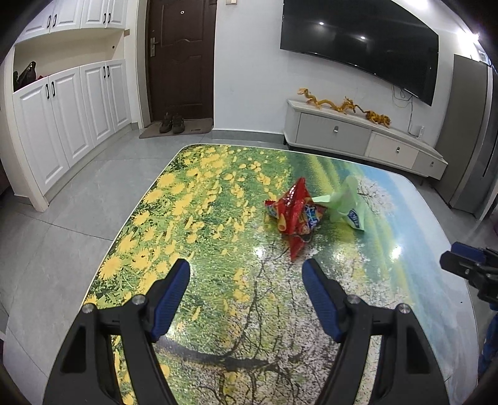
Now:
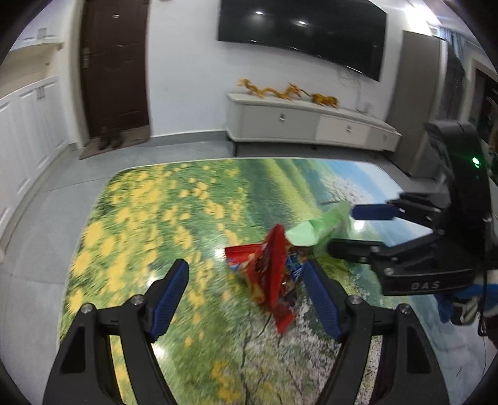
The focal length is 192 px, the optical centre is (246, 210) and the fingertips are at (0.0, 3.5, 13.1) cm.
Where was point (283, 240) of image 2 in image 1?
[304, 187]
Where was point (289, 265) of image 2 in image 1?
[308, 216]
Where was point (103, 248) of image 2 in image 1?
[174, 189]
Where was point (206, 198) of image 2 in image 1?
[259, 171]
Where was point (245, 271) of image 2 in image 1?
[276, 205]
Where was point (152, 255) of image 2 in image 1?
[212, 198]
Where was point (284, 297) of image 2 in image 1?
[300, 235]
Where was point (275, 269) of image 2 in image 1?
[296, 207]
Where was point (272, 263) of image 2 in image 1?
[295, 202]
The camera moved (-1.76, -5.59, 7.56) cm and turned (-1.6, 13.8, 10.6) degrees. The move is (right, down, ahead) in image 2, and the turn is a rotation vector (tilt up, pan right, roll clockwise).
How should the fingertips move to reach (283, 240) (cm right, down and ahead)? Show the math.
In image 1: (304, 187)
Lens distortion: small
Corrected for the turn = (304, 187) rotated by (1.6, -13.8, -10.6) degrees = (251, 177)
Parallax in y = 177 − 240 = -63 px
Pixels from centre = 177 − 210 = -33 px
Depth = (focal length × move down − pixels from centre × move ahead) / parallax = (192 × (-5.59) − (-33) × 7.56) / (-63) = (-1073.28 − (-249.48)) / (-63) = -823.8 / (-63) = 13.1 cm
Right of the camera = (x − centre x) × depth / focal length = (283 − 246) × 13.1 / 192 = 2.5 cm
Down from the camera = (y − centre y) × depth / focal length = (240 − 210) × 13.1 / 192 = 2.0 cm
Offset = (right, down, depth) − fingertips = (2.5, 2.0, 13.1) − (0.0, 3.5, 13.1) = (2.5, -1.5, 0.0) cm
If I closed now, would that point be between the fingertips? maybe
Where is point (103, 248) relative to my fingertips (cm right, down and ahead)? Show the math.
In image 1: (174, 189)
Lens distortion: too large to triangulate
Depth ≈ 17.1 cm
Right of the camera ≈ -16.3 cm
Down from the camera ≈ 4.4 cm
Offset = (right, down, depth) − fingertips = (-16.3, 4.4, 17.1) − (0.0, 3.5, 13.1) = (-16.3, 0.9, 4.0) cm
If I closed now, would that point be between the fingertips? no
